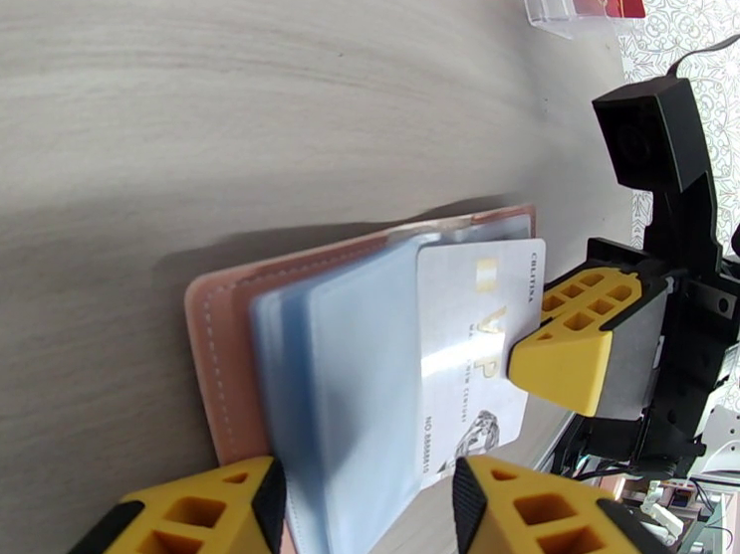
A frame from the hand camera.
the red credit card at column 614, row 0 observed depth: 176 mm.
the white credit card at column 481, row 290 offset from the fingertips along pointing direction: 55 mm.
side offset from the fingertips to the white credit card at column 481, row 290: Right: 39 mm.
required lateral move for the red credit card at column 614, row 0: Right.
